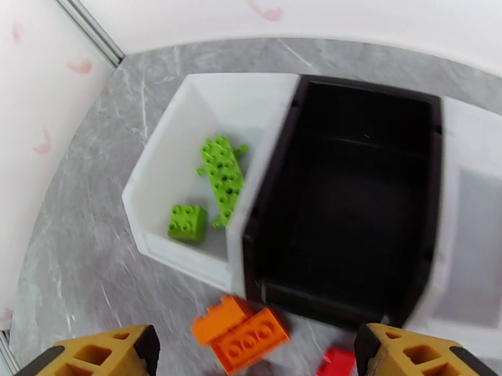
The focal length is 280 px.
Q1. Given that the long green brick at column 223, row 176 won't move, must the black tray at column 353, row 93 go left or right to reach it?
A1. left

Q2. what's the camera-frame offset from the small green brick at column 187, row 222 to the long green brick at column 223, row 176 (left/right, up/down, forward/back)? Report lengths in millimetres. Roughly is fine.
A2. right 34 millimeters / up 44 millimeters / forward 8 millimeters

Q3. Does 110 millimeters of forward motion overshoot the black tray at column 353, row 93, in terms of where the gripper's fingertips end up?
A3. no

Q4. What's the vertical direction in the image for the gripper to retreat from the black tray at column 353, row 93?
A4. down

